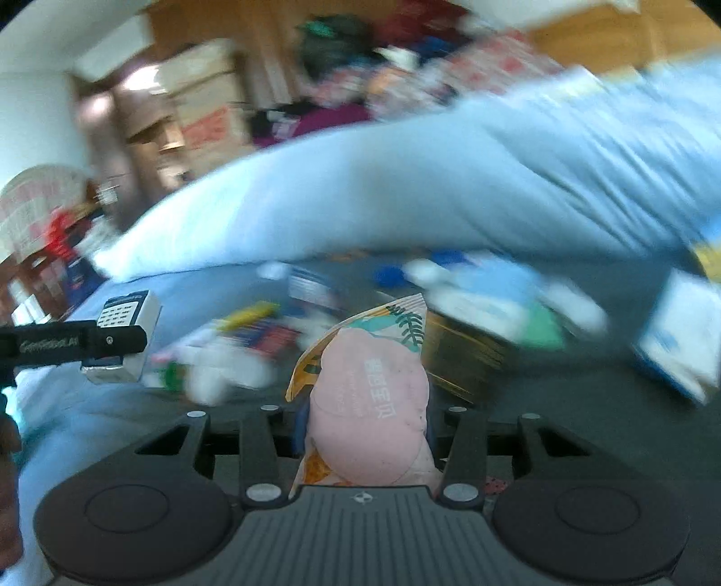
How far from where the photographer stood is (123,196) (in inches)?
80.83

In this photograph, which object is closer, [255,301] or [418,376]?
[418,376]

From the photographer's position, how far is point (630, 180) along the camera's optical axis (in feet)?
0.909

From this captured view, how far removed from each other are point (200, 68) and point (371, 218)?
1754 millimetres

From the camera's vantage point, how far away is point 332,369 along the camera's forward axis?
0.114 meters

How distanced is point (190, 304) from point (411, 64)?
1.557 metres

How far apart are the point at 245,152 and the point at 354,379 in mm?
1825

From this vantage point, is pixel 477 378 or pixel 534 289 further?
pixel 534 289

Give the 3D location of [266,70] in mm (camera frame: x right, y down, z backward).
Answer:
(-620, -1537, -1656)

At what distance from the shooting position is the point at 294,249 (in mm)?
568

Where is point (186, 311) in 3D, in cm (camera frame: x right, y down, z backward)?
(-30.9, -0.4, -53.1)

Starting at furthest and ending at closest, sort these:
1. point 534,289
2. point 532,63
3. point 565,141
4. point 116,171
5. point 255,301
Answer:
1. point 116,171
2. point 532,63
3. point 255,301
4. point 565,141
5. point 534,289

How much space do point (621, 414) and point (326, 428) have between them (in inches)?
7.83

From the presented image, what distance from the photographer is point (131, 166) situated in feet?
7.464

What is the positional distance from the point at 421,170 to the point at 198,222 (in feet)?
1.628

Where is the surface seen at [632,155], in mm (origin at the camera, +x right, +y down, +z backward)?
(312, -184, -264)

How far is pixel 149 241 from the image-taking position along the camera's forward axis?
70.6cm

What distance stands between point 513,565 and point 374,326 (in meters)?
0.103

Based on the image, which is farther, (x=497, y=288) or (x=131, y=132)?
(x=131, y=132)

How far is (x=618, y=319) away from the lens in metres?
0.239

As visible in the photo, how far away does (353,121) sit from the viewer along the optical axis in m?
1.504

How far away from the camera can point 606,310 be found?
255mm

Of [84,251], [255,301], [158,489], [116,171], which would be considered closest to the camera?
[158,489]
